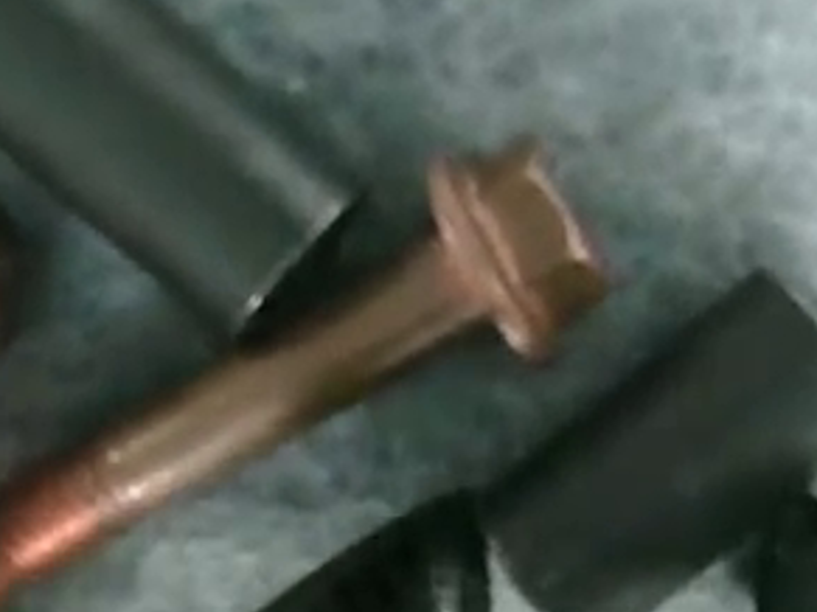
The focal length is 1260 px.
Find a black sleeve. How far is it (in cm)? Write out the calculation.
Location: (678, 444)
Endpoints: (611, 385), (746, 547)
Size in pixels = √((746 − 611)² + (547 − 385)²) = 211 px
True size ≈ 1.9 cm
Depth = focal length × true size ÷ size in pixels = 1260 × 1.9 ÷ 211 = 11.3 cm
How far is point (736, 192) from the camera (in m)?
0.118
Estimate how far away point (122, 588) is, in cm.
11.8
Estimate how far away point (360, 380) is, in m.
0.109
